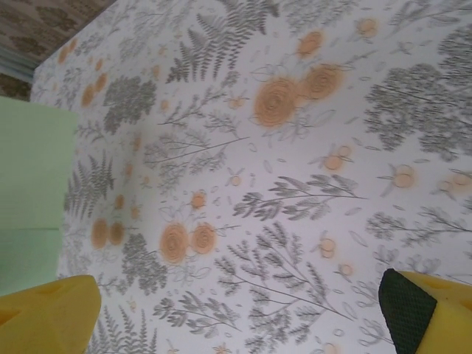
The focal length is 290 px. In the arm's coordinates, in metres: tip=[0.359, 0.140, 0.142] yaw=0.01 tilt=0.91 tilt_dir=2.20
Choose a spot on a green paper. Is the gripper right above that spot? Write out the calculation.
Green paper: at (37, 132)
Spot straight below the gripper: (353, 267)
Error right in the image ≈ -0.197 m
Error up in the image ≈ 0.107 m
Image right, in the arm's axes = (cos(yaw), sin(yaw)) = (cos(0.01), sin(0.01)) = (1.000, 0.010)
Image up, in the arm's axes = (-sin(yaw), cos(yaw)) = (-0.010, 1.000)
Move = error right · image right + error up · image up = -0.197 · (1.000, 0.010) + 0.107 · (-0.010, 1.000) = (-0.198, 0.105) m
New position = tip + move = (0.359, 0.140) + (-0.198, 0.105) = (0.161, 0.245) m
Length of the move = √((-0.198)² + 0.105²) = 0.224 m
Lined up (within 0.02 m)? 0.224 ≥ 0.02, so no
